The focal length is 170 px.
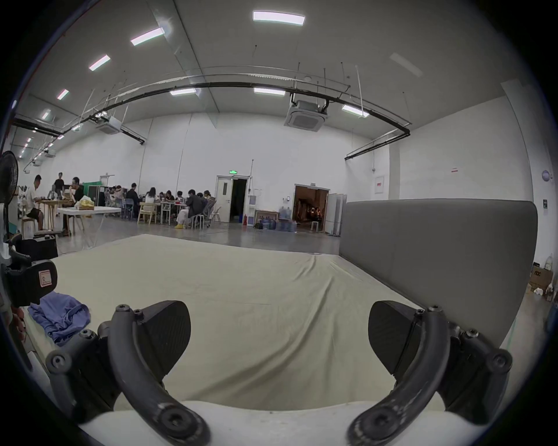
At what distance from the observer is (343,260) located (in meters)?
1.29

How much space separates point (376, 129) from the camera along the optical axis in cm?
623.0

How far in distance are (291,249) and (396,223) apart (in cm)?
319.0

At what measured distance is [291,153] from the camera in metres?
7.06

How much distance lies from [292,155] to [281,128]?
1.42 m

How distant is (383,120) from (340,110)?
2923mm

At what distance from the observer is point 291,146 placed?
23.058ft

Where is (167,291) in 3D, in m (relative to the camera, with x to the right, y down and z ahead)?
(-0.448, 0.278, 0.531)

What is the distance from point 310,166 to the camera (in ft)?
23.68

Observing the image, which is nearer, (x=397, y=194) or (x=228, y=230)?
(x=228, y=230)

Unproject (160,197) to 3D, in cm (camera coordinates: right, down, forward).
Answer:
(-421.1, -89.7, 488.1)

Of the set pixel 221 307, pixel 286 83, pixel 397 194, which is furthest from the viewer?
pixel 397 194

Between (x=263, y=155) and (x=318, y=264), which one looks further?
(x=263, y=155)

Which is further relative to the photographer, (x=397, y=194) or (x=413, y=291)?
(x=397, y=194)

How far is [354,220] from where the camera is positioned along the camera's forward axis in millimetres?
1248

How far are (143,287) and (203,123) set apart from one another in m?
8.31

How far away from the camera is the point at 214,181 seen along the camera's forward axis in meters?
6.79

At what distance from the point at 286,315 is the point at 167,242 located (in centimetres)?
120.5

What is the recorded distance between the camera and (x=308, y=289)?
753 millimetres

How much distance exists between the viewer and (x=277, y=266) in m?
1.05

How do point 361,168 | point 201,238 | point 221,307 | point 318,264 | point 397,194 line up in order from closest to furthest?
point 221,307
point 318,264
point 201,238
point 397,194
point 361,168

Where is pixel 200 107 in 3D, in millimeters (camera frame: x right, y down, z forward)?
(-3630, -5358, 5878)

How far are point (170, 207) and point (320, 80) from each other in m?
6.46
